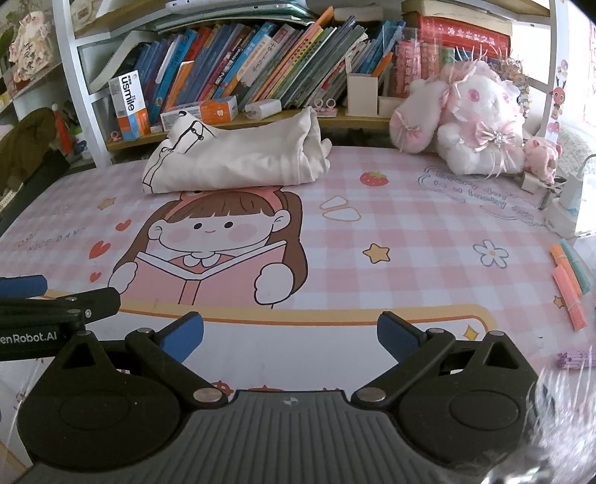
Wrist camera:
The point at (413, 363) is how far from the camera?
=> around 6.7 cm
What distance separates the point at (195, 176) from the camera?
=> around 32.6 cm
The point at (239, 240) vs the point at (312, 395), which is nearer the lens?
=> the point at (312, 395)
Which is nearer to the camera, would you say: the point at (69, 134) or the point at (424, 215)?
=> the point at (424, 215)
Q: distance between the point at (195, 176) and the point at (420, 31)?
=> around 44.6 cm
